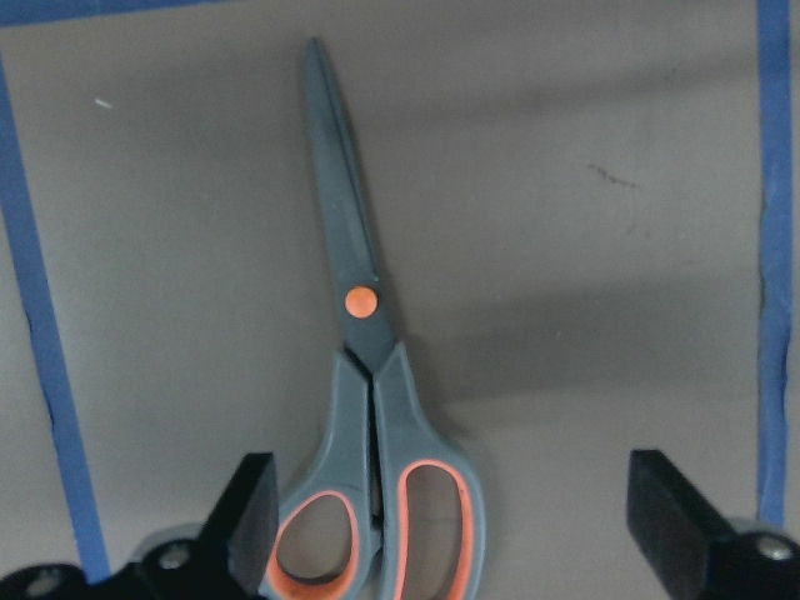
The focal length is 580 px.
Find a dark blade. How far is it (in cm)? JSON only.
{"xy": [368, 336], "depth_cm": 18.6}
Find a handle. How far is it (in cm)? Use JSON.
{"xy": [409, 444], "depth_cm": 18.7}
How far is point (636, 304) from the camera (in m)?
0.190
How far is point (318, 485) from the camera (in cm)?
18.8
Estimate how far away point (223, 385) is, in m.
0.193
